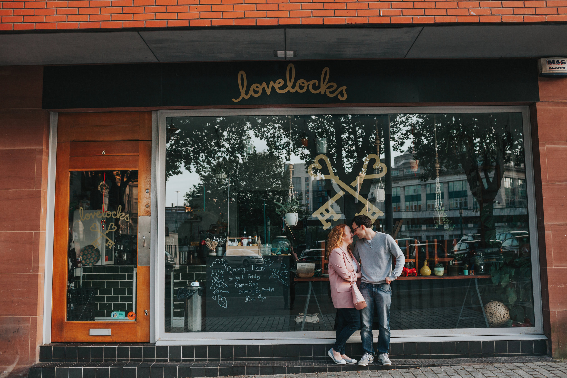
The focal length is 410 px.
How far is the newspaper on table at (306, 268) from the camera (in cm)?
574.2
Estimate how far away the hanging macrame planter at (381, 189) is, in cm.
581.6
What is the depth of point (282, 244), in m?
5.773
